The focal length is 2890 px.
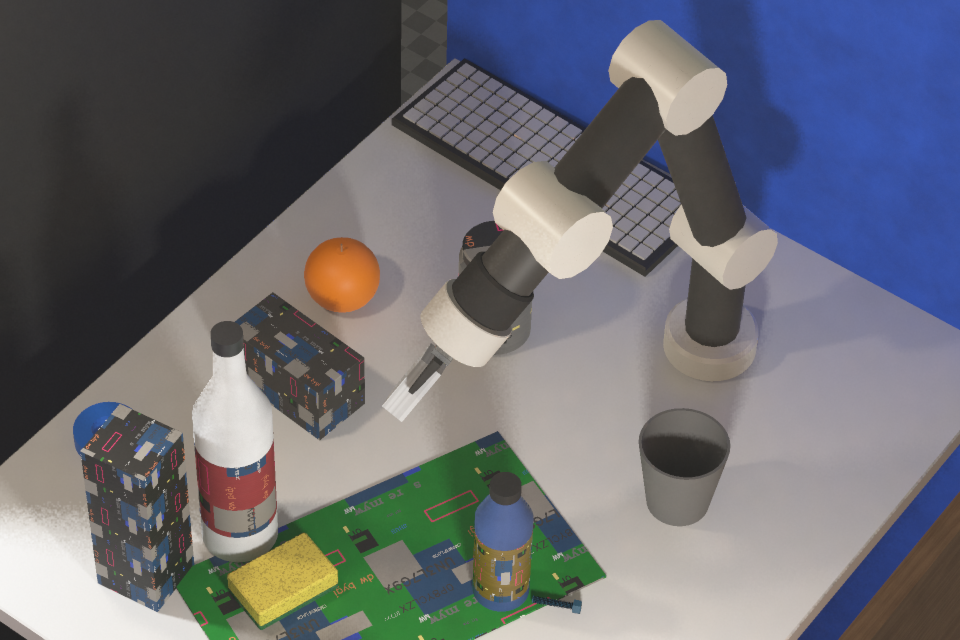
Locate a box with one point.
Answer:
(301,366)

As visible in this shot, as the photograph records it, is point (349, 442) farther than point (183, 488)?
Yes

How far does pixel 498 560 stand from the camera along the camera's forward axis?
276.0cm

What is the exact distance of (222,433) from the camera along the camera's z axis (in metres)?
2.71

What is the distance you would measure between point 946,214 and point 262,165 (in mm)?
791

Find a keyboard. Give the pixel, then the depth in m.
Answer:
(524, 134), 3.237 m

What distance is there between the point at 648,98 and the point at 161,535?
621 mm

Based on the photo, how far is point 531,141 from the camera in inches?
127.16

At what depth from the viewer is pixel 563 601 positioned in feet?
9.26

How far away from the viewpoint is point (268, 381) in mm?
2965

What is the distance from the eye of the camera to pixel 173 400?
2993 mm

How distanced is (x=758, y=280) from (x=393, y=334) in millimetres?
401

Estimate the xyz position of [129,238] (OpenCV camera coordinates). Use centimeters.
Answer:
(-37.8, -8.8, 311.7)

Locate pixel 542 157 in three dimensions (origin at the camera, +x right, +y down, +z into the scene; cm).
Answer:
(6.9, -18.1, 321.4)

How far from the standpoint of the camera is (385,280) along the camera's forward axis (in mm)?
3110

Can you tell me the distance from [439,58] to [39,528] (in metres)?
1.89

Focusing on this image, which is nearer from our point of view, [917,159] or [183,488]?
[183,488]

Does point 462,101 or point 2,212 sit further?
point 462,101

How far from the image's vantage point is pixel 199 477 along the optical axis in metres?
2.79
